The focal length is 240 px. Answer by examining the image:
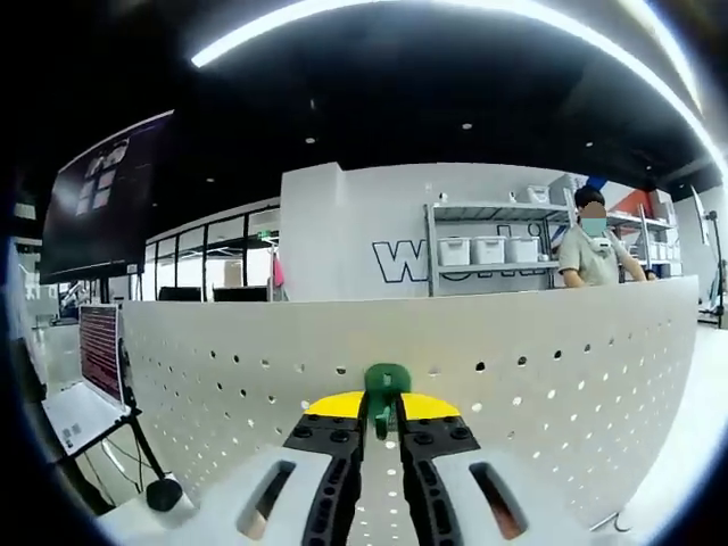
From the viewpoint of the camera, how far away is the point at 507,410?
0.111 metres

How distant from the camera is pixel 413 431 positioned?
0.075 metres

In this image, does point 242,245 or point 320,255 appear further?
point 242,245

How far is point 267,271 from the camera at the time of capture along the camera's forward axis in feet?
11.030

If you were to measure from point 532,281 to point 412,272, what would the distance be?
146.2 centimetres

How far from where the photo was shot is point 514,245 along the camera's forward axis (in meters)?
1.944

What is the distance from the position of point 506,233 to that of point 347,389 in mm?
2848

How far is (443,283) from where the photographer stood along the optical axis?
257.0 cm

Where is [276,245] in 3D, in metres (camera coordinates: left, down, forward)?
(1.485, -0.508, 3.305)

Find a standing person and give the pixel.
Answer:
(597, 245)

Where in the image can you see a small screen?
[100, 339]

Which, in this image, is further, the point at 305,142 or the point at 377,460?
the point at 305,142

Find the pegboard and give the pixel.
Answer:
(546,387)

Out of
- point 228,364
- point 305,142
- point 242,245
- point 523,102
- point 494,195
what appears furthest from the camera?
point 242,245

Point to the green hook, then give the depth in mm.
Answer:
(387, 381), 119 mm

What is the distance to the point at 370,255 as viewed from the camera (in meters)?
2.682

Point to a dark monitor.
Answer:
(97,199)

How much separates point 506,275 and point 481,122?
1.729 m

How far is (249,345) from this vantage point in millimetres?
134

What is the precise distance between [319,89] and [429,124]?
1166mm

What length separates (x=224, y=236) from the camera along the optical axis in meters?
3.460

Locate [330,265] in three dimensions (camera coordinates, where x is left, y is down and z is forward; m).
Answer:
(0.514, -0.152, 2.579)
